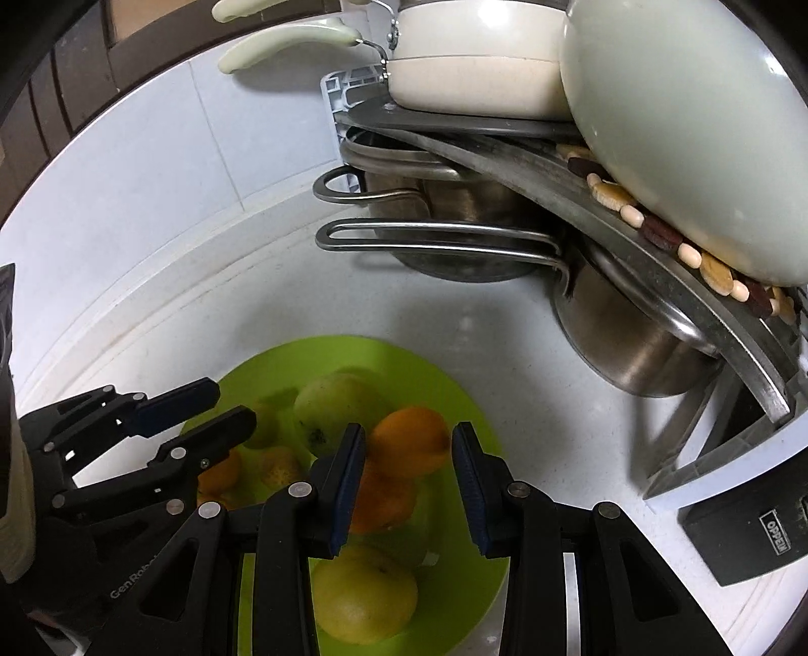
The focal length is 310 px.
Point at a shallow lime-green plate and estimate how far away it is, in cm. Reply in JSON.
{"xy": [458, 584], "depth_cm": 11.6}
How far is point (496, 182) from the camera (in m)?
0.169
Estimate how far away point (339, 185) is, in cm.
31.7
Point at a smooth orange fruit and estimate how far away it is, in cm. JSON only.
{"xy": [408, 445], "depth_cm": 11.8}
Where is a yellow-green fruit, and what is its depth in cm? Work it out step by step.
Location: (332, 401)
Edge pixels: (301, 427), (375, 391)
Span in pixels = √((375 − 301)² + (427 − 391)²) = 82 px
Actual span ≈ 4.1 cm
Distance = focal length × actual span ÷ span in pixels = 310 × 4.1 ÷ 82 = 15.5 cm
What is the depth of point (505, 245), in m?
0.184
